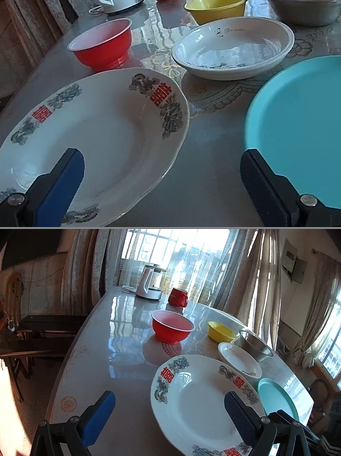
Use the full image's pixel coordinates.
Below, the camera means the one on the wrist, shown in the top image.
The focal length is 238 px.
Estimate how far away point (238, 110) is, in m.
0.21
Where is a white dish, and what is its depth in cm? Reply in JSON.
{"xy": [234, 50], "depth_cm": 30.2}
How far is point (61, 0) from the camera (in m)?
1.01
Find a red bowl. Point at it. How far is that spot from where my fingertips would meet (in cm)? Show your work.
Where the fingertips would meet: pixel (163, 149), depth ≈ 12.9 cm
Red bowl: pixel (105, 45), depth ≈ 33.1 cm
Forward = object depth - fingertip depth = 33.1 - 12.9 = 20.2 cm
Right of the fingertips ≈ -8.2 cm
Down from the fingertips ≈ -9.3 cm
Total distance = sqrt(forward^2 + right^2 + down^2) = sqrt(20.2^2 + (-8.2)^2 + (-9.3)^2) = 23.7 cm
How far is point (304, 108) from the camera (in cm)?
17.8
